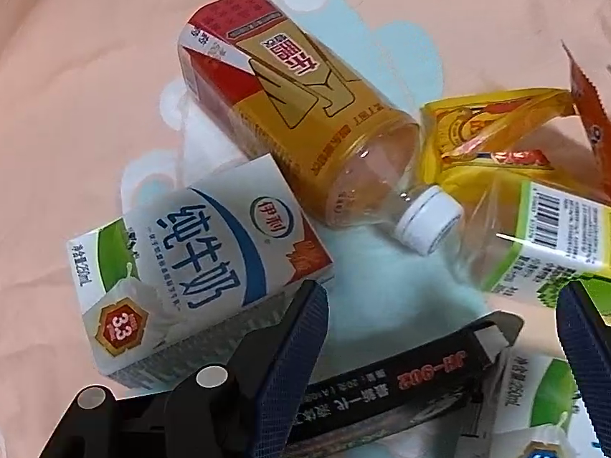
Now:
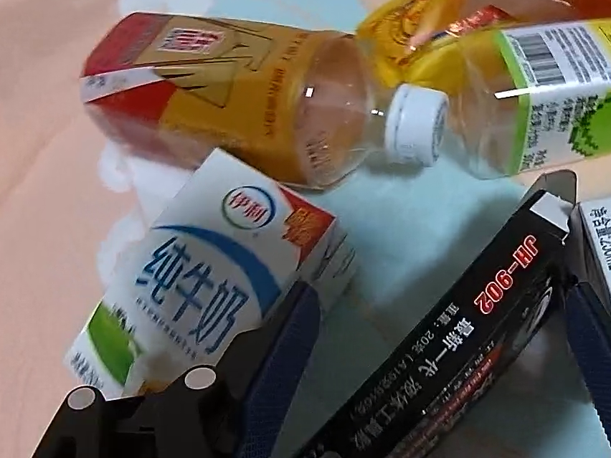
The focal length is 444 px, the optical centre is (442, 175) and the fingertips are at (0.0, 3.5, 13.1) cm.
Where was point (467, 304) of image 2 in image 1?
[392, 375]
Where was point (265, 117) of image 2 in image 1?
[319, 157]
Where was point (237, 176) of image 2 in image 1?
[274, 187]
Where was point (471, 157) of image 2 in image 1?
[459, 261]
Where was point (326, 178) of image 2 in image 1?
[340, 221]
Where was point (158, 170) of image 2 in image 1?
[211, 130]
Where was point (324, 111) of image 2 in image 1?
[365, 172]
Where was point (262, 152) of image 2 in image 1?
[302, 178]
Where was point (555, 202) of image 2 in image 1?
[496, 335]
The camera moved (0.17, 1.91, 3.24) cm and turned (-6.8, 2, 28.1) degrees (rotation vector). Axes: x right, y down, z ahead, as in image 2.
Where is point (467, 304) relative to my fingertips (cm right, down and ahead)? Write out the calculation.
In image 1: (392, 375)
Lens distortion: too large to triangulate
Depth by eye ~ 11.9 cm
Right of the camera = (x - centre x) * depth / focal length = (467 - 442) * 11.9 / 444 = 0.7 cm
Down from the camera = (y - centre y) * depth / focal length = (304 - 175) * 11.9 / 444 = 3.5 cm
Offset = (right, down, depth) - fingertips = (0.7, 3.5, 11.9) - (0.0, 3.5, 13.1) = (0.7, 0.0, -1.2) cm
Between the fingers? yes
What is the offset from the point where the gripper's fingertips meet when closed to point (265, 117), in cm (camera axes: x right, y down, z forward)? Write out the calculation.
In image 1: (319, 157)
Lens distortion: too large to triangulate
Depth by eye ~ 14.7 cm
Right of the camera ~ -6.3 cm
Down from the camera ~ -2.1 cm
Offset = (right, down, depth) - fingertips = (-6.3, -2.1, 14.7) - (0.0, 3.5, 13.1) = (-6.3, -5.6, 1.6) cm
Between the fingers? no
